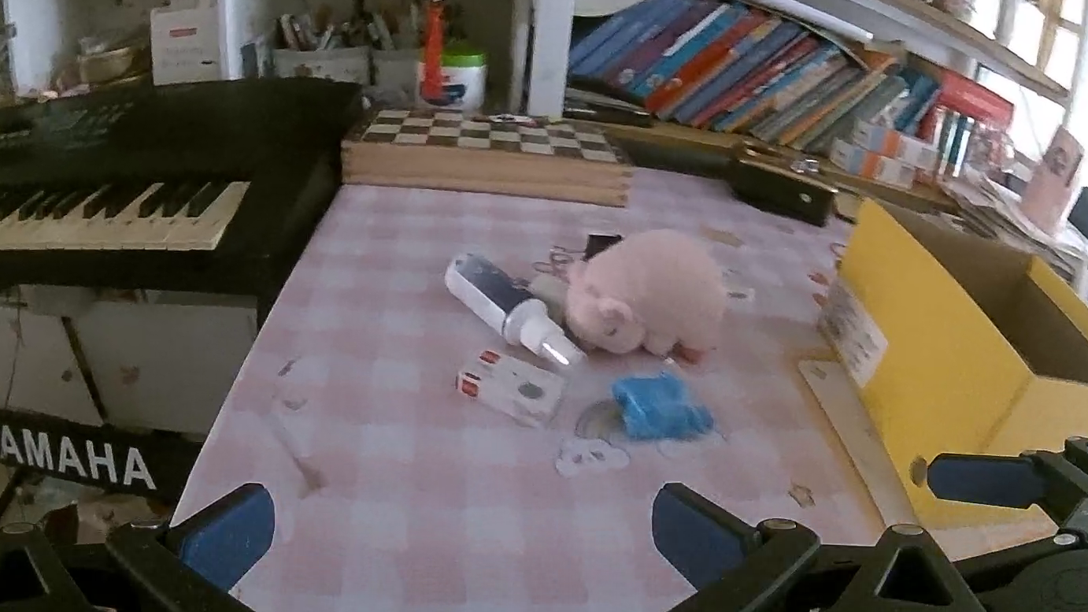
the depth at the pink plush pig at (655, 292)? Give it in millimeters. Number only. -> 346
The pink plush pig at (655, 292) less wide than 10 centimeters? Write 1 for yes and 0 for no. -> 1
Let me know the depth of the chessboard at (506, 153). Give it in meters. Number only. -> 0.552
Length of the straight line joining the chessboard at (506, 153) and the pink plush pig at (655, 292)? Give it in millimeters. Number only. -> 268
